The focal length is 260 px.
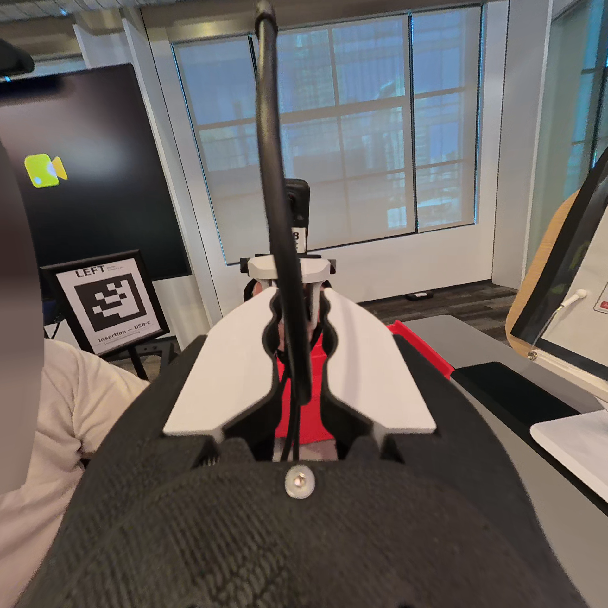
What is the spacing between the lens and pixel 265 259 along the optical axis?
0.188m

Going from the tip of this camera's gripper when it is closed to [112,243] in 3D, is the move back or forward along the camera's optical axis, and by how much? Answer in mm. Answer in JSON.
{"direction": "forward", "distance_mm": 1191}

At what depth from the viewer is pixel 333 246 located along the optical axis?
2.972 metres

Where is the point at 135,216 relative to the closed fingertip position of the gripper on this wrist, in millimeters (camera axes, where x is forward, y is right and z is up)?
(1167, -865, 442)

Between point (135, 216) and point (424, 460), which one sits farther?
point (135, 216)

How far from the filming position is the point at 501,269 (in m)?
3.022

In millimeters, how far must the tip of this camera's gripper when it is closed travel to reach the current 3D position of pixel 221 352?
68

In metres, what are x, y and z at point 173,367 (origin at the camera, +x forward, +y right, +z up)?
(0.081, -0.041, -0.020)

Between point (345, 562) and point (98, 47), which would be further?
point (98, 47)

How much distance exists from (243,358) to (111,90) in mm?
1679

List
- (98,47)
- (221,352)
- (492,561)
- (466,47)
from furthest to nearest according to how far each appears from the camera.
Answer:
(466,47) → (98,47) → (221,352) → (492,561)

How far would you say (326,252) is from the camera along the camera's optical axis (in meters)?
2.928

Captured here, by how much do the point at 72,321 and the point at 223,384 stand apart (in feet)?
3.096

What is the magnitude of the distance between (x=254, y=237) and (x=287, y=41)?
6.043 ft

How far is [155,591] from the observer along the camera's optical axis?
0.038 metres

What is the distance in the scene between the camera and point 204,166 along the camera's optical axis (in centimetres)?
262.7

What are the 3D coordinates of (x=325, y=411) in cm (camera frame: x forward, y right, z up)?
(7.4, 0.6, -3.1)

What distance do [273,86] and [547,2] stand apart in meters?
3.753

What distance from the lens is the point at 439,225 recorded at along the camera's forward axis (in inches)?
119.28

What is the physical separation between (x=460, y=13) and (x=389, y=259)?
2.407m

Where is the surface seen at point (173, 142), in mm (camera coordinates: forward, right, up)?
(2433, -1246, 1536)

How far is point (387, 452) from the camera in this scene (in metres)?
0.064

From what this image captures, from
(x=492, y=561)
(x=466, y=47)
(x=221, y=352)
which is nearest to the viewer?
(x=492, y=561)

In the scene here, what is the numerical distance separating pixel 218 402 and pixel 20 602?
42mm

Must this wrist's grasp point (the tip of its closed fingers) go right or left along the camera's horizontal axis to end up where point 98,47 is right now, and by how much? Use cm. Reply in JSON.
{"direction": "left", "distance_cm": 163.2}

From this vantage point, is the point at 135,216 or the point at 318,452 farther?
the point at 135,216

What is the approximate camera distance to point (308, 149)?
8.820 ft
